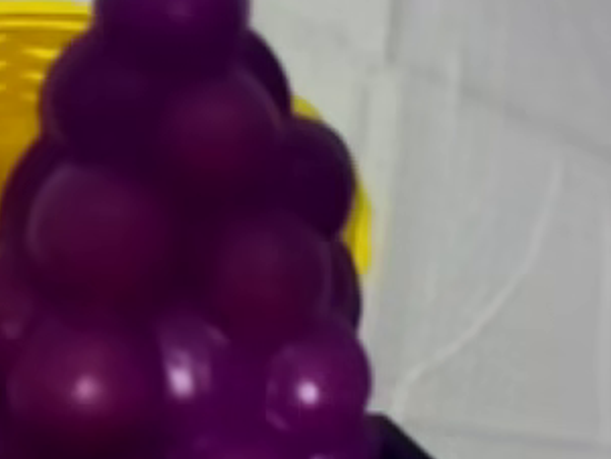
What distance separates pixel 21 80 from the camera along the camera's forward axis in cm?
26.3

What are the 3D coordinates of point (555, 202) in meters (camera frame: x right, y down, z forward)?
(0.139, -0.016, 0.424)

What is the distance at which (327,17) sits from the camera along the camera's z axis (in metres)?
0.379

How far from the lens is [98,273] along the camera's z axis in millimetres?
90

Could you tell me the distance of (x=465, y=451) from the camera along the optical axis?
1.270ft

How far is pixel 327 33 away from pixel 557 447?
0.827 ft

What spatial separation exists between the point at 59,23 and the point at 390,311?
21.4 centimetres

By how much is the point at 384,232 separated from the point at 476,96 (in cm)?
9.5

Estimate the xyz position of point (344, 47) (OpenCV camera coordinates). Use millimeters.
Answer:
(20, -89, 381)

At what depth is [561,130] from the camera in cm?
43.2

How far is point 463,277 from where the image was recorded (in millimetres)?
395

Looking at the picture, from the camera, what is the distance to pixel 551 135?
16.87 inches

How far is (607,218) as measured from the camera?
1.445ft

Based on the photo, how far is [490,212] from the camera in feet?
1.331

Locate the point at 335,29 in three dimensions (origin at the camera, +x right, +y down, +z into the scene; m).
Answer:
(0.016, -0.098, 0.380)

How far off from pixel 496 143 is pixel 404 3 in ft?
0.286
